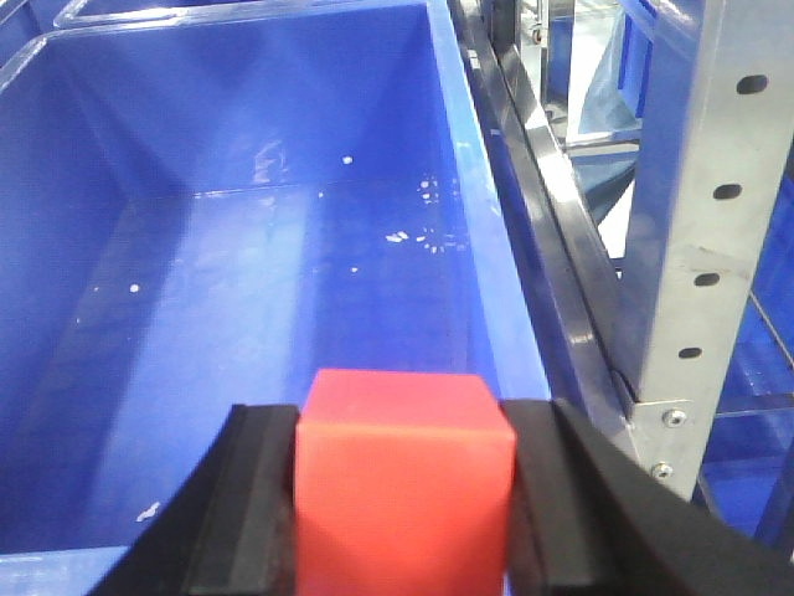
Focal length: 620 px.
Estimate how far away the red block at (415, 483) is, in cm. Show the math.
Actual size ≈ 3.3 cm
Edges: (295, 483), (511, 483)
Size in the image = 511 - 295 = 216 px
Depth = focal length * actual size / size in the image = 620 * 3.3 / 216 = 9.5 cm
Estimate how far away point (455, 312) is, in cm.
47.1
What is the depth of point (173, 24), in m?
0.516
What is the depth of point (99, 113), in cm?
55.7
